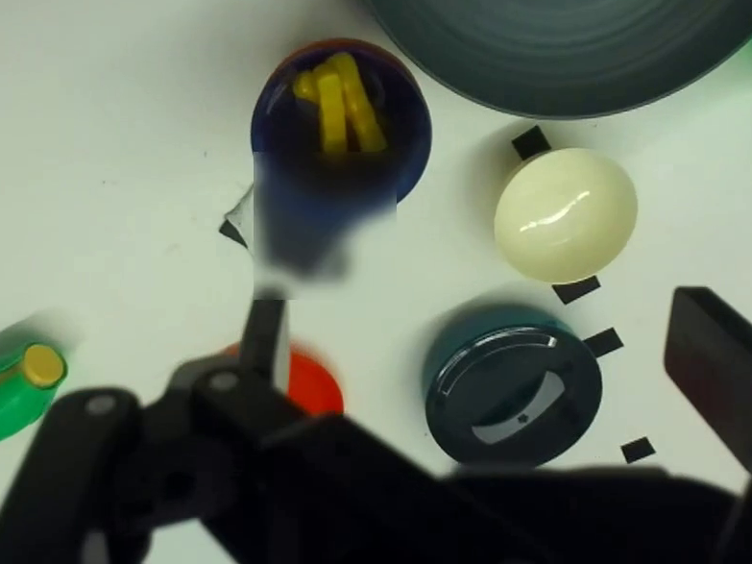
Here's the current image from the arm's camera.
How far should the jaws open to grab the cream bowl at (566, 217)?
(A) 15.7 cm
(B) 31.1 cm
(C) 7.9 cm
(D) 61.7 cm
(C) 7.9 cm
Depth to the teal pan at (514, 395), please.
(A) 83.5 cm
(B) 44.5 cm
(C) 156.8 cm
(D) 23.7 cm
(B) 44.5 cm
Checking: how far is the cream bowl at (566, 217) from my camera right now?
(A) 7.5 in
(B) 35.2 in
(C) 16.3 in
(C) 16.3 in
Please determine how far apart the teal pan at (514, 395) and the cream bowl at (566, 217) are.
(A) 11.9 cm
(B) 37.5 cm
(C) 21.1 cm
(A) 11.9 cm
